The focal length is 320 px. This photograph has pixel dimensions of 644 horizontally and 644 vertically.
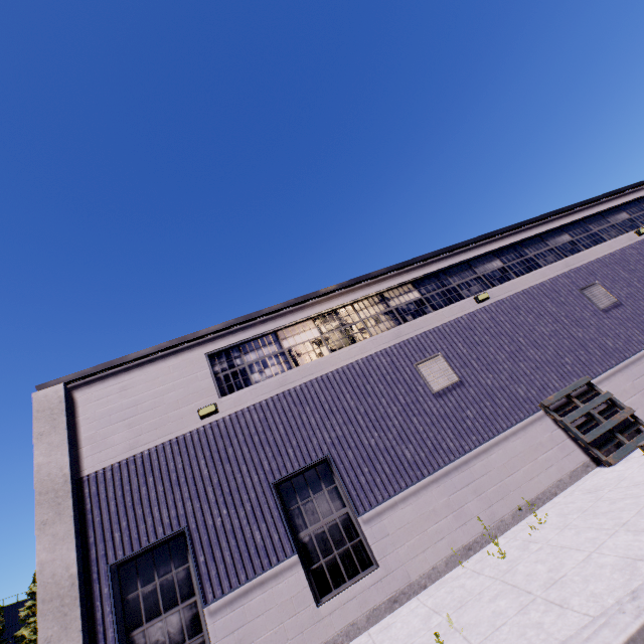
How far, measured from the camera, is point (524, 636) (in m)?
3.77

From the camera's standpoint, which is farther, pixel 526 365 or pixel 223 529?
pixel 526 365

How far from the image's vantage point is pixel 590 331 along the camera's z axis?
35.1 feet

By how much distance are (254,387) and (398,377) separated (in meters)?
4.13

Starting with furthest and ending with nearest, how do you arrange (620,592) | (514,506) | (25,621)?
(25,621) → (514,506) → (620,592)

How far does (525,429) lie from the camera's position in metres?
8.74

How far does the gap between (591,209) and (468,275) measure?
781cm

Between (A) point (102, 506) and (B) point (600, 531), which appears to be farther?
(A) point (102, 506)

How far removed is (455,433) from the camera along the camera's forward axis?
855cm

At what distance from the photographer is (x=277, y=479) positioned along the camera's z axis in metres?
7.62

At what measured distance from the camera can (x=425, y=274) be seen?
458 inches

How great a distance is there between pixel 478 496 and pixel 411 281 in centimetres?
680

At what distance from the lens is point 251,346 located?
9703 mm

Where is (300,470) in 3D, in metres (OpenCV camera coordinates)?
(-0.53, 3.62, 7.86)

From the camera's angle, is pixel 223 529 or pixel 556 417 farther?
pixel 556 417

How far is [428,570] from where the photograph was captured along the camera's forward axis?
6918 millimetres

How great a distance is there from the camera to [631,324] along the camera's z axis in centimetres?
1098

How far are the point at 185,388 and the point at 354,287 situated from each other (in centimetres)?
613

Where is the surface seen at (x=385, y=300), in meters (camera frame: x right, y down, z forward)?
(2.19, -0.74, 11.02)

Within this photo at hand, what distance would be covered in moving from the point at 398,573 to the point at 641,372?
31.5 ft

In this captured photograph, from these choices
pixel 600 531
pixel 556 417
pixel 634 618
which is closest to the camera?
pixel 634 618

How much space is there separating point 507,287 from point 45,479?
565 inches

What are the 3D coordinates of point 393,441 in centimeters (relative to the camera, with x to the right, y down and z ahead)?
(186, 309, 834)
